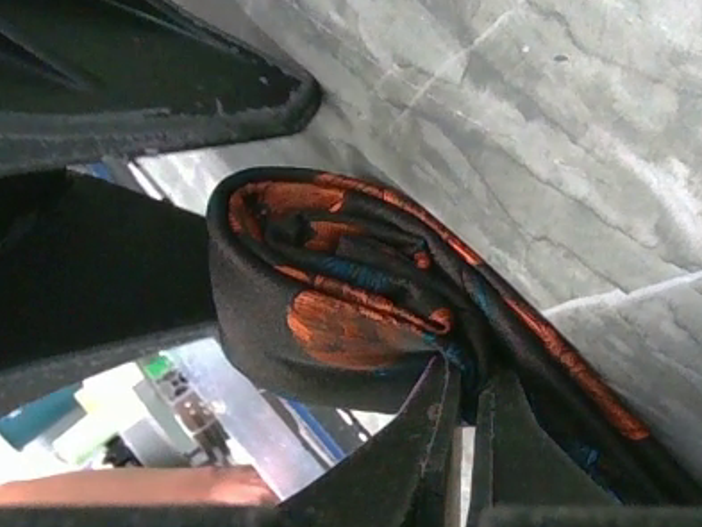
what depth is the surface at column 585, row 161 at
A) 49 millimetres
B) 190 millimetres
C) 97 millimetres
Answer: C) 97 millimetres
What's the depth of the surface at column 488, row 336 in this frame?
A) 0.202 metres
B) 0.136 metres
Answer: B) 0.136 metres
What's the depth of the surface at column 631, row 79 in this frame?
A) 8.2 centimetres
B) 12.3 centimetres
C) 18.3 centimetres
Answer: A) 8.2 centimetres
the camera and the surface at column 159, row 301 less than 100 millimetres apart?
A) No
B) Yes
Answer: A) No
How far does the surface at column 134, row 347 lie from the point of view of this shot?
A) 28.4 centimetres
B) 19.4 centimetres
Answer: B) 19.4 centimetres
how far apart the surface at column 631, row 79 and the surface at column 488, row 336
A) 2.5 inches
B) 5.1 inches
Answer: A) 2.5 inches
